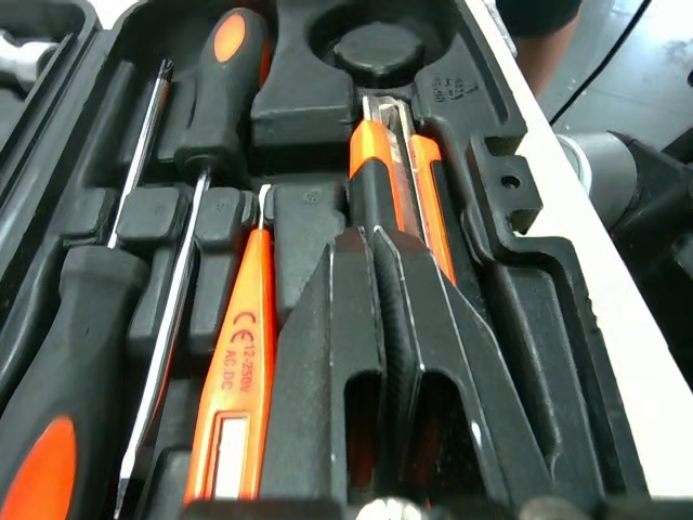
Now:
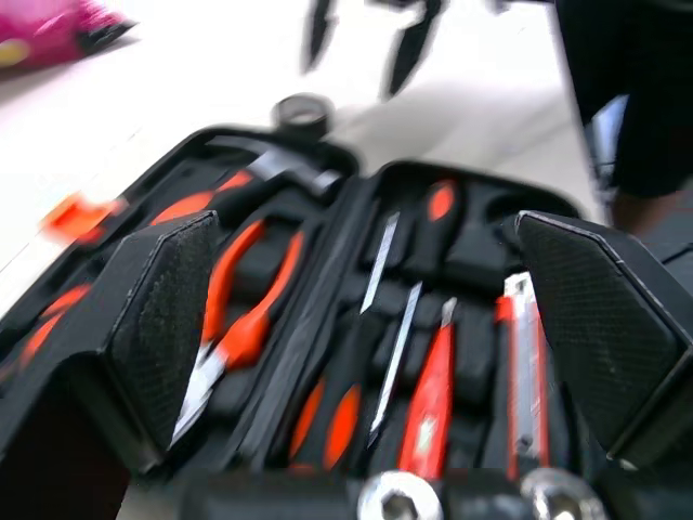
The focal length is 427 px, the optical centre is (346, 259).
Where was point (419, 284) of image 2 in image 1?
[205, 174]
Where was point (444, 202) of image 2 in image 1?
[234, 32]
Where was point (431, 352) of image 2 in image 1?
[235, 281]
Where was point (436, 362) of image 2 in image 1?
[246, 299]
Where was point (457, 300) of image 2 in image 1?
[281, 181]
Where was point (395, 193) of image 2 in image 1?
[160, 50]
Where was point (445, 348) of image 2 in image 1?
[257, 266]
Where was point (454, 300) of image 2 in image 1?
[275, 183]
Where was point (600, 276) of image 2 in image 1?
on the gripper
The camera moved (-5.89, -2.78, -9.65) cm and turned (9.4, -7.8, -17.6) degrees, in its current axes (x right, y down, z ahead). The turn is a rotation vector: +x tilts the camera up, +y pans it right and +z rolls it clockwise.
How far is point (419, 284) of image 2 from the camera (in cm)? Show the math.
Same point in image 1: (205, 174)
Lens distortion: small
With the camera's turn undone = (205, 174) rotated by (-9.4, 7.8, 17.6) degrees = (289, 218)
Disparity in x = 289 − 419 = -130 px
Pixels from centre = 289 − 346 = -57 px
Depth = (focal length × move right − pixels from centre × move ahead) ÷ disparity = (427 × (-5.89) − (-57) × (-9.65)) ÷ (-130) = (-2515.03 − 550.05) ÷ (-130) = -3065.08 ÷ (-130) = 23.6 cm
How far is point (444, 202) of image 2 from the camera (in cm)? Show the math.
Same point in image 1: (234, 32)
Lens distortion: small
With the camera's turn undone = (234, 32) rotated by (-9.4, 7.8, 17.6) degrees = (356, 105)
Disparity in y = 105 − 202 = -97 px
Pixels from centre = 105 − 259 = -154 px
Depth = (focal length × move down − pixels from centre × move ahead) ÷ disparity = (427 × (-2.78) − (-154) × (-9.65)) ÷ (-97) = (-1187.06 − 1486.1) ÷ (-97) = -2673.16 ÷ (-97) = 27.6 cm
